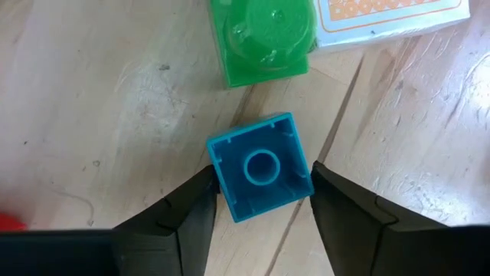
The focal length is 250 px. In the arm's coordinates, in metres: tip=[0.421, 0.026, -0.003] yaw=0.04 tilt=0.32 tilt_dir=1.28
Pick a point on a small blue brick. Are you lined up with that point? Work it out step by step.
Small blue brick: at (260, 166)
Spot straight below the gripper: (267, 177)
Offset right in the image ≈ -0.005 m
Offset up in the image ≈ 0.006 m
Image right, in the arm's axes = (cos(yaw), sin(yaw)) = (cos(0.04), sin(0.04)) = (0.999, 0.040)
Image up, in the arm's axes = (-sin(yaw), cos(yaw)) = (-0.040, 0.999)
Move = offset right × image right + offset up × image up = -0.005 × (0.999, 0.040) + 0.006 × (-0.040, 0.999) = (-0.005, 0.006) m
Target = tip + move = (0.421, 0.026) + (-0.005, 0.006) = (0.416, 0.032) m
Length of the move = √((-0.005)² + 0.006²) = 0.008 m
Lined up (within 0.02 m)? 0.008 < 0.02, so yes
